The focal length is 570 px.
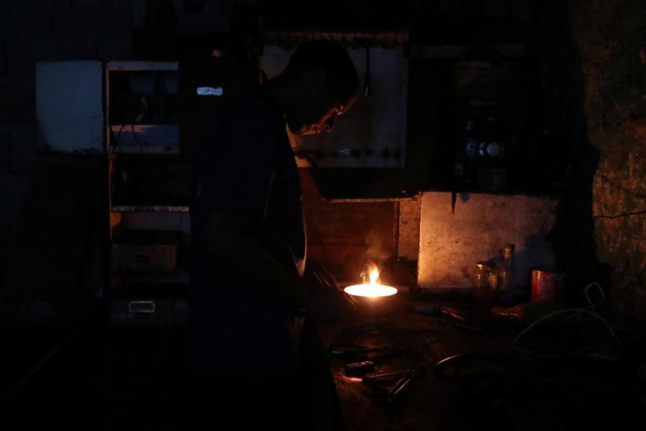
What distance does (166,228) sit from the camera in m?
3.27

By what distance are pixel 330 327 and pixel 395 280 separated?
766 millimetres

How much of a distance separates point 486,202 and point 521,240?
237 millimetres

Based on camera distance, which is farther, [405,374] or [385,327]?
[385,327]

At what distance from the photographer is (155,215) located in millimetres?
3242

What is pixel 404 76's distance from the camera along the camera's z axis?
9.29 ft

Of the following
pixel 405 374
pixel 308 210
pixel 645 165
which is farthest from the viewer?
pixel 308 210

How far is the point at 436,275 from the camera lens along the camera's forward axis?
2.60 metres

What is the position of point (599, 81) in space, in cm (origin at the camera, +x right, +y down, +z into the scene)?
(114, -55, 234)

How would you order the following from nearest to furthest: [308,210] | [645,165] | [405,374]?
[405,374] → [645,165] → [308,210]

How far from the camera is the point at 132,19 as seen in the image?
3.29 metres

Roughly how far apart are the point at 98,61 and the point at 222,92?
74cm

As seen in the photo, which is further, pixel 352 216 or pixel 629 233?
pixel 352 216

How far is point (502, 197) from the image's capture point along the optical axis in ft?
8.52

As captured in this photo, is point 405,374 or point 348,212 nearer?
point 405,374

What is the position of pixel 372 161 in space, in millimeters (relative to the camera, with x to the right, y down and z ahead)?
(250, -271, 2846)

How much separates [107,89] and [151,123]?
270 millimetres

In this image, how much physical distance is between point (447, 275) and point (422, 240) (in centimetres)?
20

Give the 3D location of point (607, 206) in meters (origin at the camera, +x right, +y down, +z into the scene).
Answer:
(1.15, -0.04, 2.29)

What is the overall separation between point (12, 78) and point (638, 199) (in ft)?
10.8

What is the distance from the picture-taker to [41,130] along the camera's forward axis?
10.2ft

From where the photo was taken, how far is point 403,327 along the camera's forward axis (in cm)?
207

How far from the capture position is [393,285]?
267 centimetres
